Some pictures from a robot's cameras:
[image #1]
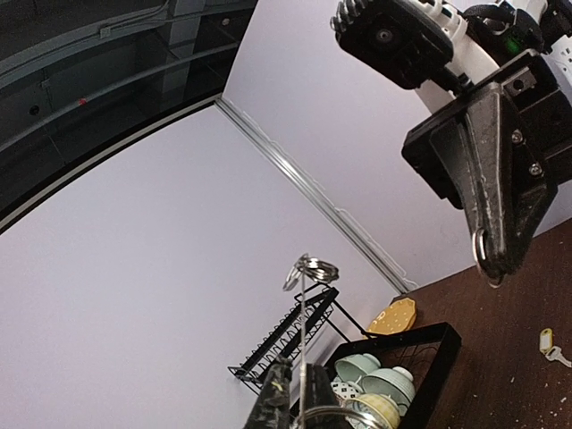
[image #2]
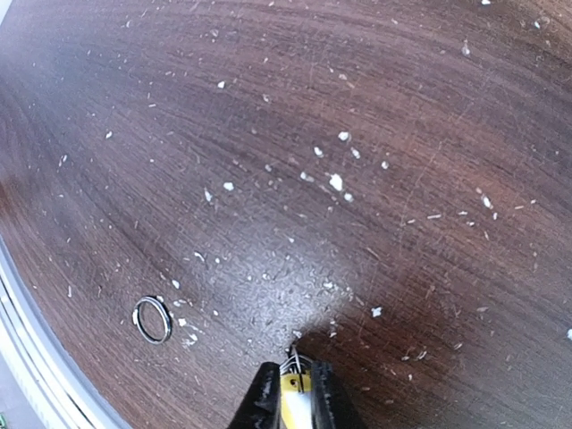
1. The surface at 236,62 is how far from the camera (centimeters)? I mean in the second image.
11.0 cm
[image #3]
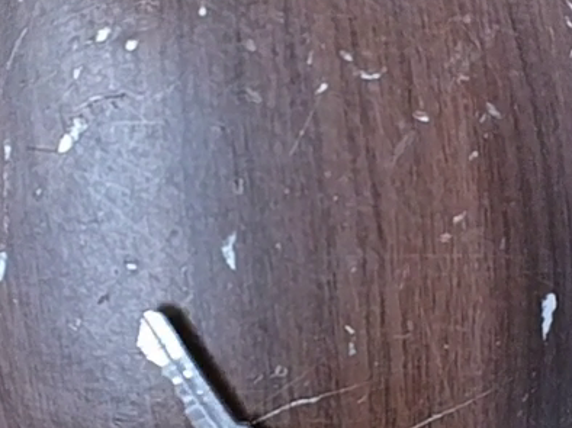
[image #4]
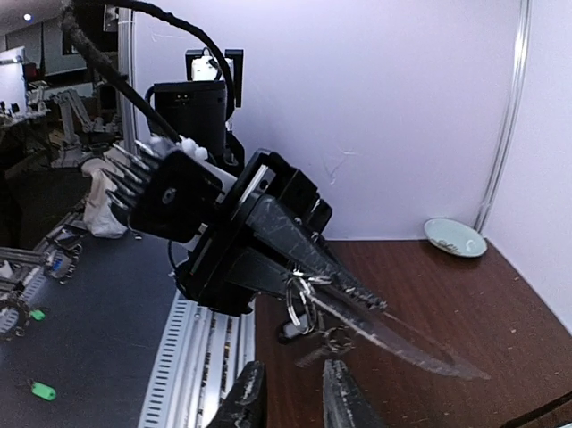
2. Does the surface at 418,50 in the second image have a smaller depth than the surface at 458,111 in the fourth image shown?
Yes
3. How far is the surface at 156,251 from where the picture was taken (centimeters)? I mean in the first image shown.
72.5 cm
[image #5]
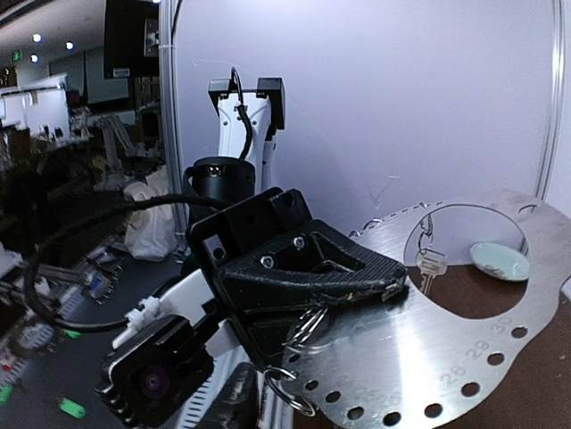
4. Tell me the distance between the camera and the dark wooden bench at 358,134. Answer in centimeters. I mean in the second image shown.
9.4 cm
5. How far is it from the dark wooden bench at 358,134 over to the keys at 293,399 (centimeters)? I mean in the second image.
9.6 cm
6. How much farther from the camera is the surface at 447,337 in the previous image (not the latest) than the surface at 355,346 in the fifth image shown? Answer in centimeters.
39.9 cm
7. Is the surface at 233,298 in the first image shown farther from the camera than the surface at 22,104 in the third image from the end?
Yes
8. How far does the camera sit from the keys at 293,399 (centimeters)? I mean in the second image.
9.6 cm
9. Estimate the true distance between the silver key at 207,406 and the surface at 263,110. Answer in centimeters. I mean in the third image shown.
5.9 cm
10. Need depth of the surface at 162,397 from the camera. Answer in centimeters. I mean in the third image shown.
9.3 cm
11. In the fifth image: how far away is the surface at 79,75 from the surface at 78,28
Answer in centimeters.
102.8 cm
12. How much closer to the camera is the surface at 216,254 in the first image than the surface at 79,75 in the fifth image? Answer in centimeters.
325.8 cm
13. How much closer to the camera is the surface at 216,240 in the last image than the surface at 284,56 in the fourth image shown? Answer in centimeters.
46.1 cm
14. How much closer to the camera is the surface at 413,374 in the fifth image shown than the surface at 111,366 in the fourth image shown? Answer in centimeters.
32.2 cm
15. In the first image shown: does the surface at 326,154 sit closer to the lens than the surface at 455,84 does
No
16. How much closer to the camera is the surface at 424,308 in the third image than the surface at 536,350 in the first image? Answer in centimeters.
24.4 cm
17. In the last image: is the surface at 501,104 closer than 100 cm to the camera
Yes
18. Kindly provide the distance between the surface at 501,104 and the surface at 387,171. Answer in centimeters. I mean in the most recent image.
36.6 cm
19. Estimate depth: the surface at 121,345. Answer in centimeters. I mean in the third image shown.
9.4 cm
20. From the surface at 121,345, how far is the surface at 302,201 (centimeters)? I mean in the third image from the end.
4.7 cm
